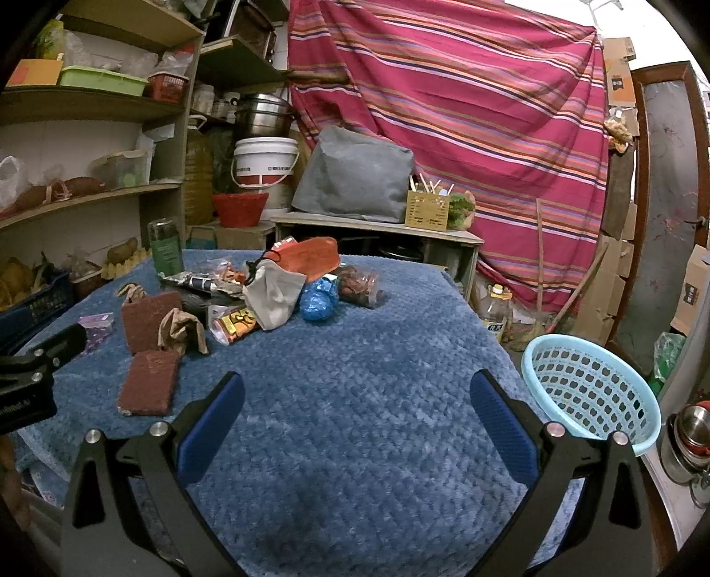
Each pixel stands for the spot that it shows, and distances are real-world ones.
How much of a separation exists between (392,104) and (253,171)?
28.82 inches

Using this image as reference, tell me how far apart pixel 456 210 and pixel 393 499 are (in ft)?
3.592

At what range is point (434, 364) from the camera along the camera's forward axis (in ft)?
0.935

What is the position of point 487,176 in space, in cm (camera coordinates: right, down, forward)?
(66.3, -57.8, 117.6)

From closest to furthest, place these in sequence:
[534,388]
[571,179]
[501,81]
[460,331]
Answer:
1. [534,388]
2. [460,331]
3. [501,81]
4. [571,179]

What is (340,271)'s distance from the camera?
42.9 cm

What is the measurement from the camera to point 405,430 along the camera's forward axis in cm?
19.8

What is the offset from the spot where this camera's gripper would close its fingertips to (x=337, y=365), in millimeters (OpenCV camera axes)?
(-20, 40, 149)

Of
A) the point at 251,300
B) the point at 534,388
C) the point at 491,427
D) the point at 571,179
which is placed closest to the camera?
the point at 491,427

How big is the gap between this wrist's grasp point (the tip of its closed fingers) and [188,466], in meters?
0.090

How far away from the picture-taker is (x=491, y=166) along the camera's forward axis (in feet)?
3.777

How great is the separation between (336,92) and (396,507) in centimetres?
147.7

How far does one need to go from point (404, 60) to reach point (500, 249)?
111.0 centimetres

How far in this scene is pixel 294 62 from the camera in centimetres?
105.6

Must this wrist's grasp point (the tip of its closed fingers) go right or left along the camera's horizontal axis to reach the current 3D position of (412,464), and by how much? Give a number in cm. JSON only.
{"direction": "right", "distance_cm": 4.0}

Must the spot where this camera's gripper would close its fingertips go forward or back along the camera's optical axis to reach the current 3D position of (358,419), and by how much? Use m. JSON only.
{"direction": "forward", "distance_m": 0.080}

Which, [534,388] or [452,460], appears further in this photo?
[534,388]

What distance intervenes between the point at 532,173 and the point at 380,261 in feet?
3.818

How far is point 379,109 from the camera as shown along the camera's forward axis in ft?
3.668

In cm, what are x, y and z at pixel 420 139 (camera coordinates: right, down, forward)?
(31.0, -72.9, 114.1)

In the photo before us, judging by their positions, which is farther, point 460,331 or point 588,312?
point 588,312

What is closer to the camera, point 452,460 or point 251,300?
point 452,460

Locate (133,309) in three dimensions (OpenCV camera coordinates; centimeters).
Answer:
(-27.0, 2.2, 25.0)

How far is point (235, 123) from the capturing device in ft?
3.322

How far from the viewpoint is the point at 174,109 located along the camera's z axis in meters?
0.652

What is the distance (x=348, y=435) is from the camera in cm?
19.2

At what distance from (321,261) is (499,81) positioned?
1361 mm
